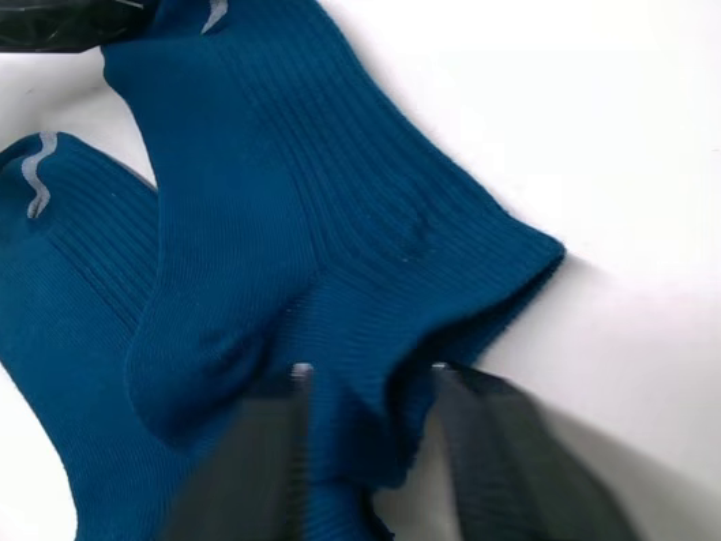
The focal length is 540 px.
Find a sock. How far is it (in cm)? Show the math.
Pixel: (307, 203)
Edges: (127, 374), (393, 107)
Span in the image = sqrt((393 - 127)**2 + (374 - 107)**2) = 377 px
Real span ~ 9.4 cm
Depth = focal length * real span / span in the image = 540 * 9.4 / 377 = 13.5 cm
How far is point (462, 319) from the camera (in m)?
0.108
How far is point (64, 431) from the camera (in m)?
0.146
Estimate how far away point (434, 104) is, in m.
0.140
